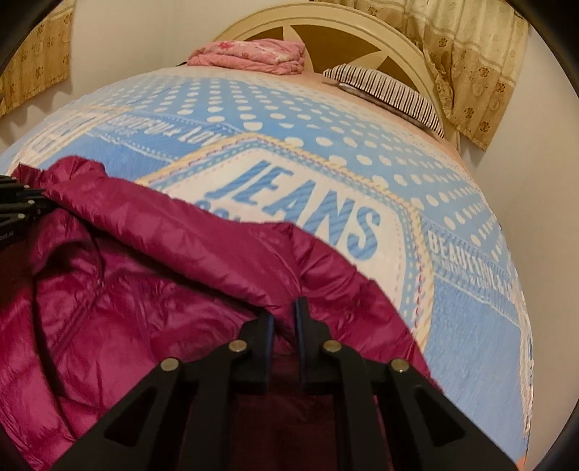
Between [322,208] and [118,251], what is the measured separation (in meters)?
0.195

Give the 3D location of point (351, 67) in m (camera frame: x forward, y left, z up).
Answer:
(0.769, -0.329, 0.865)

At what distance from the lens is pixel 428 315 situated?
173mm

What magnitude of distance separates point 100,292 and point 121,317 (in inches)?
1.13

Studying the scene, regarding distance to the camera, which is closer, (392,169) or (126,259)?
(126,259)

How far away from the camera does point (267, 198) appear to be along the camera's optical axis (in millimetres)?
220

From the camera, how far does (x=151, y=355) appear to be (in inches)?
3.65

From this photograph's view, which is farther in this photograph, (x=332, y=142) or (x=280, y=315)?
(x=332, y=142)

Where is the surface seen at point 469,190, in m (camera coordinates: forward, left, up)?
(0.451, -0.535, 0.162)

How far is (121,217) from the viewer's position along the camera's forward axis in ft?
0.360

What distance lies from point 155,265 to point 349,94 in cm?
107.1

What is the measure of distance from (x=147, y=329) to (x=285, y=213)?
155 mm

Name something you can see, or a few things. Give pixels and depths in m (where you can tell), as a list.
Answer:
- jacket (152, 283): 0.121 m
- cream headboard (362, 40)

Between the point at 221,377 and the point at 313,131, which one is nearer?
the point at 221,377

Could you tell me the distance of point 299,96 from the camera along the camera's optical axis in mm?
533

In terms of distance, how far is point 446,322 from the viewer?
0.561ft

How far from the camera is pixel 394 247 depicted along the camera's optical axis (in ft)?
0.714

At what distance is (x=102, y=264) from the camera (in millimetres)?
120
